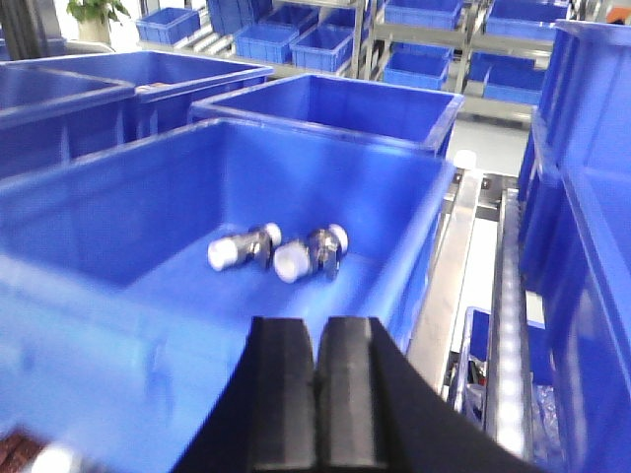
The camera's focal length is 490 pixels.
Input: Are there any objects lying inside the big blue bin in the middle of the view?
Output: Yes, a couple of small objects are lying in it.
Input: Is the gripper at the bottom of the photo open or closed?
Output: The gripper looks closed, with its two dark fingers together.
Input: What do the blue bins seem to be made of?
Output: Plastic
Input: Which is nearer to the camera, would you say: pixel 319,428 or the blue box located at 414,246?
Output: pixel 319,428
